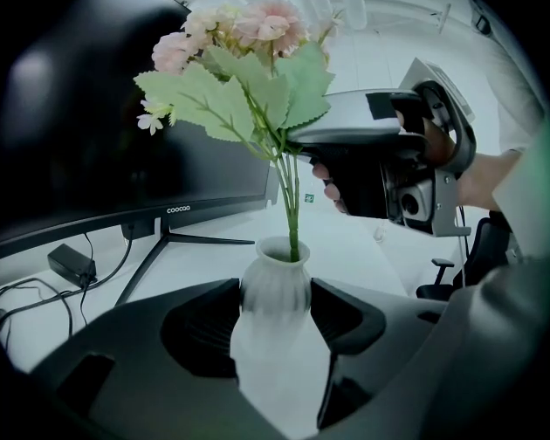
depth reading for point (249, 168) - 33.6 centimeters
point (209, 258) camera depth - 24.3 centimeters
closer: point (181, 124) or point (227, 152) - point (181, 124)
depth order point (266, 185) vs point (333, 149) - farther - point (266, 185)
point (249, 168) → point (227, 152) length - 9.0 centimeters
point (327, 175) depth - 10.1 centimeters
